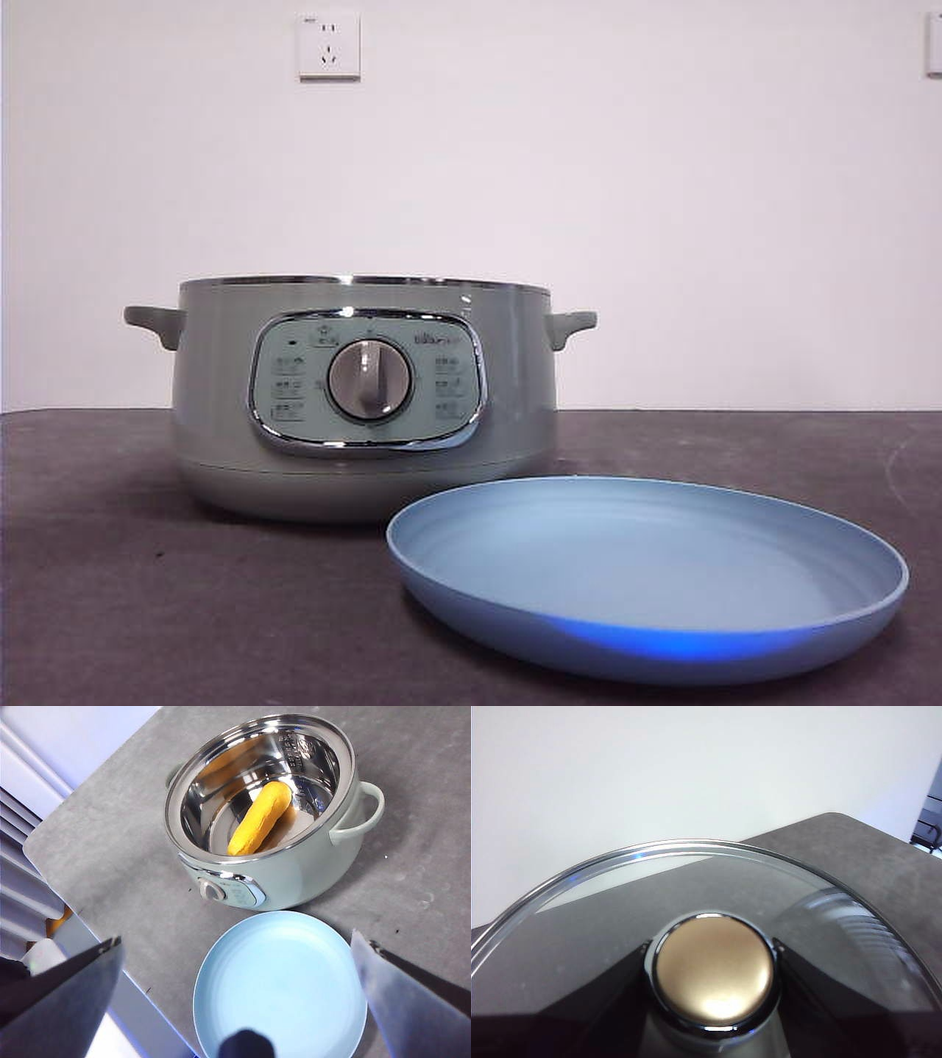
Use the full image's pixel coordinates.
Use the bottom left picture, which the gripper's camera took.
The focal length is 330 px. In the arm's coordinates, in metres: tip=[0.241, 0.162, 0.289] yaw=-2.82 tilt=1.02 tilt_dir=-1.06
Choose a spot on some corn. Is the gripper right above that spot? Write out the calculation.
Corn: at (259, 818)
Spot straight below the gripper: (318, 1052)
Offset right in the picture ~ -0.031 m
Offset up in the picture ~ 0.264 m
Picture right, in the arm's axes = (cos(yaw), sin(yaw)) = (cos(-2.82), sin(-2.82)) = (-0.949, -0.316)
Picture up, in the arm's axes = (-sin(yaw), cos(yaw)) = (0.316, -0.949)
Move = offset right * picture right + offset up * picture up = -0.031 * (-0.949, -0.316) + 0.264 * (0.316, -0.949) = (0.113, -0.241) m
New position = tip + move = (0.241, 0.162) + (0.113, -0.241) = (0.354, -0.079) m
Length of the move = sqrt(0.113**2 + (-0.241)**2) = 0.266 m
Lined up (within 0.02 m)? 0.266 >= 0.02, so no
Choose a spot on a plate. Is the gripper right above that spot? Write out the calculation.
Plate: at (221, 1000)
Spot straight below the gripper: (318, 1052)
Offset right in the picture ~ -0.109 m
Offset up in the picture ~ 0.063 m
Picture right, in the arm's axes = (cos(yaw), sin(yaw)) = (cos(-2.82), sin(-2.82)) = (-0.949, -0.316)
Picture up, in the arm's axes = (-sin(yaw), cos(yaw)) = (0.316, -0.949)
Move = offset right * picture right + offset up * picture up = -0.109 * (-0.949, -0.316) + 0.063 * (0.316, -0.949) = (0.123, -0.025) m
New position = tip + move = (0.241, 0.162) + (0.123, -0.025) = (0.364, 0.137) m
Length of the move = sqrt(0.123**2 + (-0.025)**2) = 0.126 m
Lined up (within 0.02 m)? 0.126 >= 0.02, so no
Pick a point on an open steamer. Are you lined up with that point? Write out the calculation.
Open steamer: at (294, 878)
Spot straight below the gripper: (318, 1052)
Offset right in the picture ~ 0.005 m, ignoring height (the point only appears left of the landing spot because of the viewpoint)
Offset up in the picture ~ 0.165 m
Picture right, in the arm's axes = (cos(yaw), sin(yaw)) = (cos(-2.82), sin(-2.82)) = (-0.949, -0.316)
Picture up, in the arm's axes = (-sin(yaw), cos(yaw)) = (0.316, -0.949)
Move = offset right * picture right + offset up * picture up = 0.005 * (-0.949, -0.316) + 0.165 * (0.316, -0.949) = (0.047, -0.158) m
New position = tip + move = (0.241, 0.162) + (0.047, -0.158) = (0.288, 0.004) m
Length of the move = sqrt(0.047**2 + (-0.158)**2) = 0.165 m
Lined up (within 0.02 m)? 0.165 >= 0.02, so no
